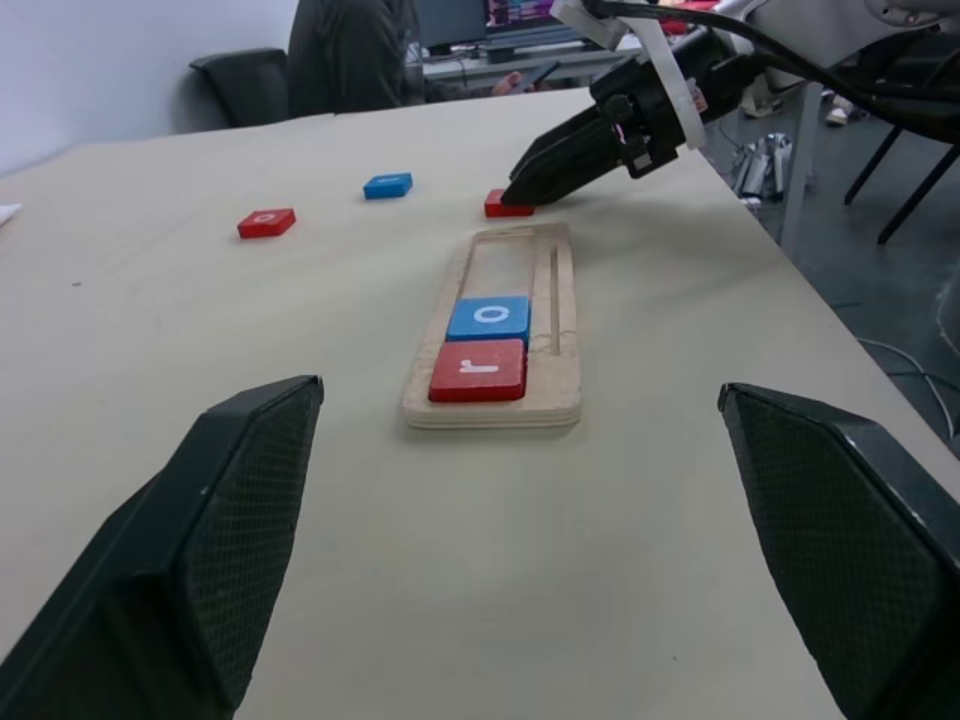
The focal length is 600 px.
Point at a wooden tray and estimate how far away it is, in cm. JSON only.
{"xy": [518, 261], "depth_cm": 31.4}
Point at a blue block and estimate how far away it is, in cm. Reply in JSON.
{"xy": [482, 318], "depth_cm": 24.9}
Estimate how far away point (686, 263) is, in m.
0.307
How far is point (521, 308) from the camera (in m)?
0.254
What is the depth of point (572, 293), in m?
0.275
